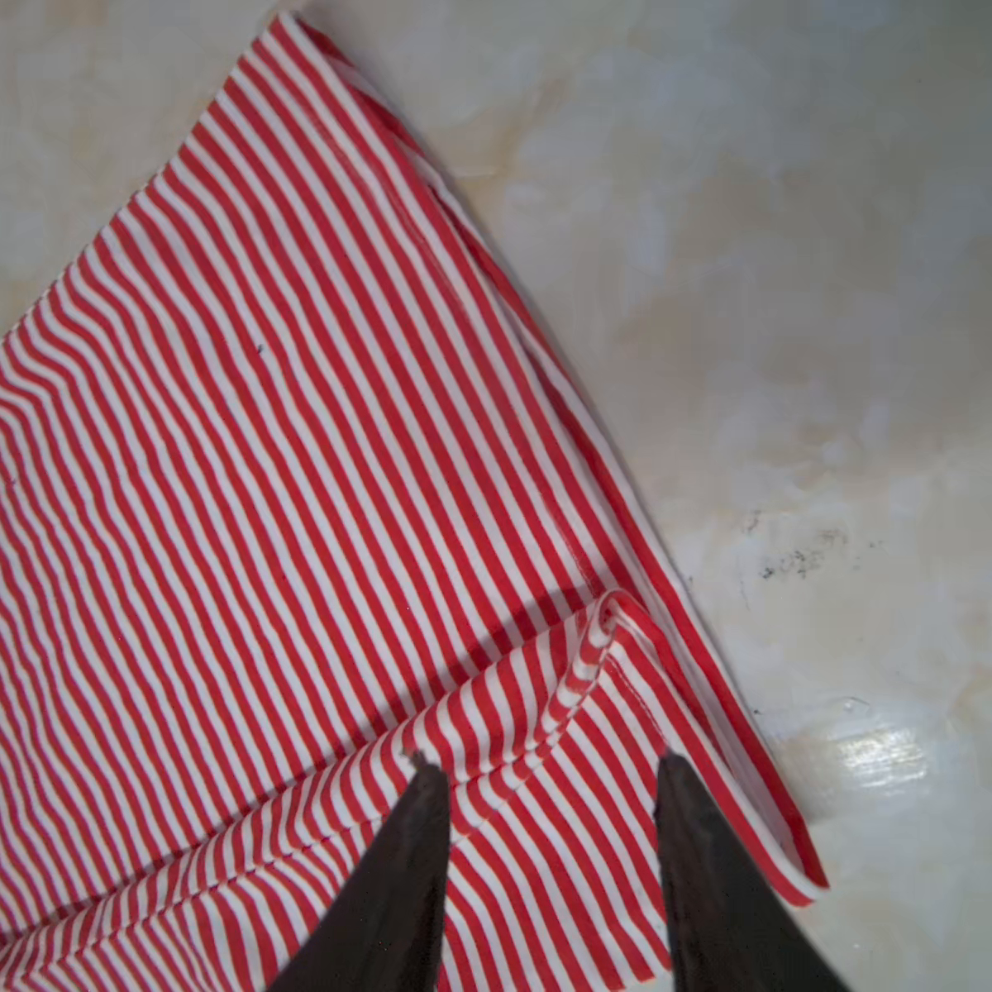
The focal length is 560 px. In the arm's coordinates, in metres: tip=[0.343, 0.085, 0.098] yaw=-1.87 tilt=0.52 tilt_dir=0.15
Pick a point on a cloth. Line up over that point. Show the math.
Cloth: pixel (594, 655)
Going straight down, the gripper lands at: (605, 651)
Offset right in the image: about -0.003 m
Offset up in the image: about -0.001 m
Image right, in the arm's axes = (cos(yaw), sin(yaw)) = (cos(-1.87), sin(-1.87)) = (-0.295, -0.956)
Image up, in the arm's axes = (-sin(yaw), cos(yaw)) = (0.956, -0.295)
Move = offset right * image right + offset up * image up = -0.003 * (-0.295, -0.956) + (-0.001) * (0.956, -0.295) = (0.000, 0.003) m
Target = tip + move = (0.343, 0.085) + (0.000, 0.003) = (0.343, 0.088) m
Distance to move = sqrt(0.000^2 + 0.003^2) = 0.003 m
Lined up already (within 0.02 m)? 0.003 < 0.02, so yes
